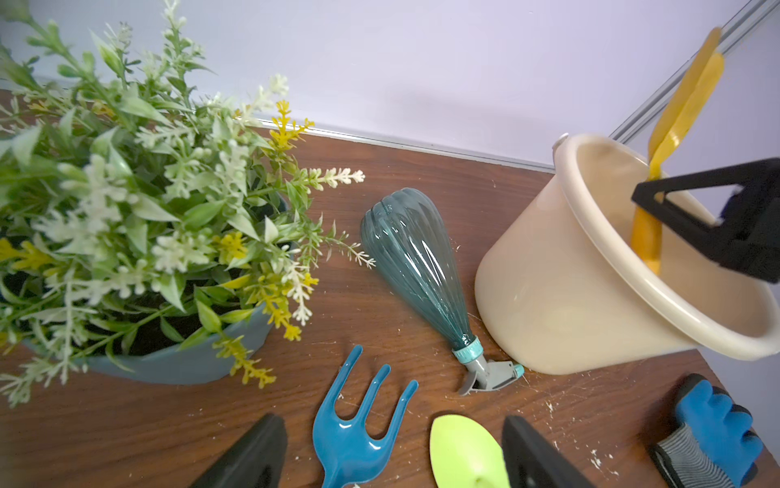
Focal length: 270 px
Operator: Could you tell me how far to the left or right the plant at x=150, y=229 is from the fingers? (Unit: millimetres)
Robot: left by 83
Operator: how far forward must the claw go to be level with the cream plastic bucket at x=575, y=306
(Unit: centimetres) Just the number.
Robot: 12.6
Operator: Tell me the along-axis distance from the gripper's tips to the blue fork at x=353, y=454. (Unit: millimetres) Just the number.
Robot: 73
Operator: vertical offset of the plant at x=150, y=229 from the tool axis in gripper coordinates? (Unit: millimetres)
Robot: up by 55
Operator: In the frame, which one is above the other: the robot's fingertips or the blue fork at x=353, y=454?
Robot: the robot's fingertips
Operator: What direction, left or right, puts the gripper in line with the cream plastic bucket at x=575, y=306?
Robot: right
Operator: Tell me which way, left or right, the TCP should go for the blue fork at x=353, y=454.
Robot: left
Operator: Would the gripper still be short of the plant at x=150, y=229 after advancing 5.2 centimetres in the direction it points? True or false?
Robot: false
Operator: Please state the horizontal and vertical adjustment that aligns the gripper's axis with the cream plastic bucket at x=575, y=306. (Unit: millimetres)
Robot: right by 155; down by 45
